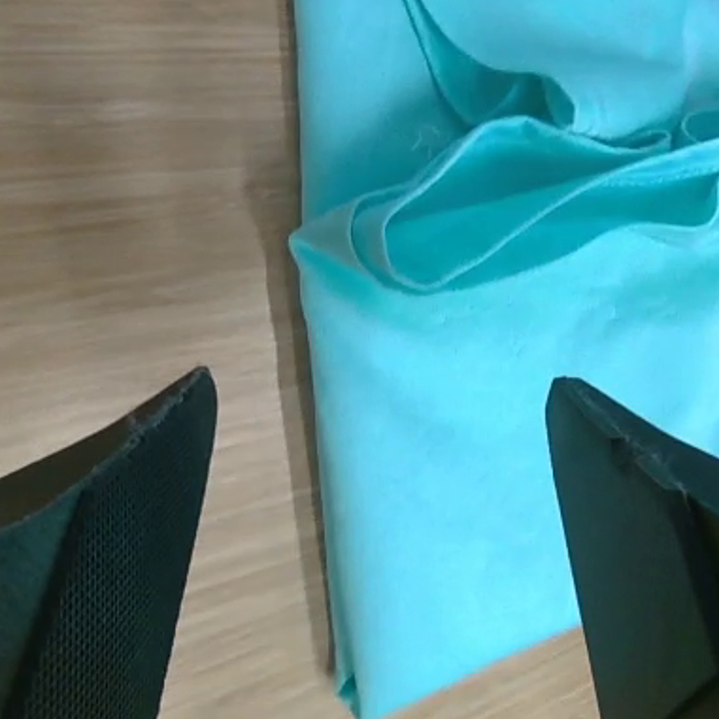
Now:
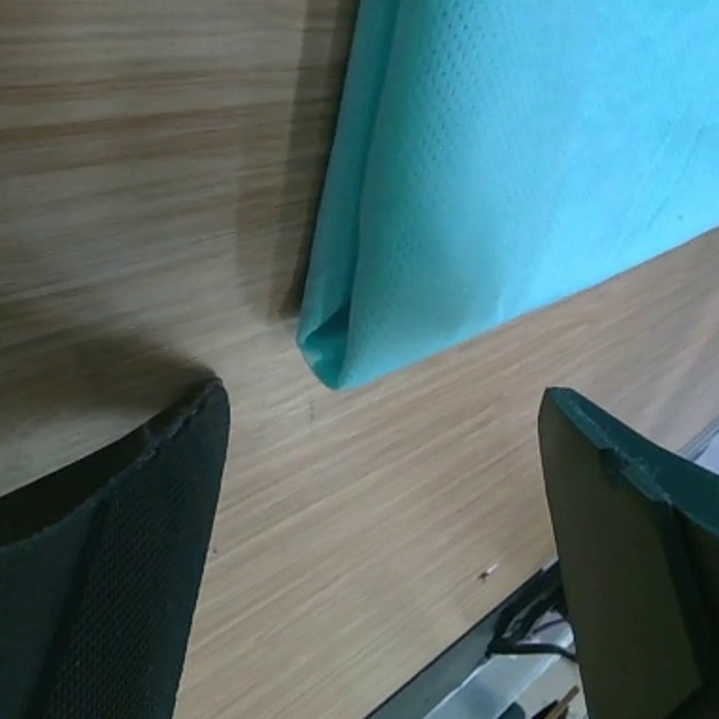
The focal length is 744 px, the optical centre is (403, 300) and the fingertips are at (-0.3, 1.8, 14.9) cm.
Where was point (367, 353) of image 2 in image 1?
[374, 684]
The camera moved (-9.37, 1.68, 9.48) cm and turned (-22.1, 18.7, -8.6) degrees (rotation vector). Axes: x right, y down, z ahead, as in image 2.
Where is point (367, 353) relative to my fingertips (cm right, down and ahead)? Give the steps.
Match in image 1: (374, 684)
Lens distortion: small
With the camera's turn undone = (374, 684) rotated by (22.1, -18.7, 8.6) degrees = (99, 356)
Disparity in x = 99 - 367 = -268 px
Pixels from centre = 99 - 403 = -304 px
Depth = (focal length * move right - pixels from centre * move ahead) / disparity = (744 * (-9.37) - (-304) * 9.48) / (-268) = (-6971.28 - (-2881.92)) / (-268) = -4089.36 / (-268) = 15.3 cm
Right of the camera = (x - centre x) * depth / focal length = (367 - 403) * 15.3 / 744 = -0.7 cm
Down from the camera = (y - centre y) * depth / focal length = (353 - 300) * 15.3 / 744 = 1.1 cm
From the fingertips = (right, down, depth) - fingertips = (-0.7, 1.1, 15.3) - (-0.3, 1.8, 14.9) = (-0.4, -0.7, 0.4) cm
If I closed now, would that point be between the fingertips? maybe
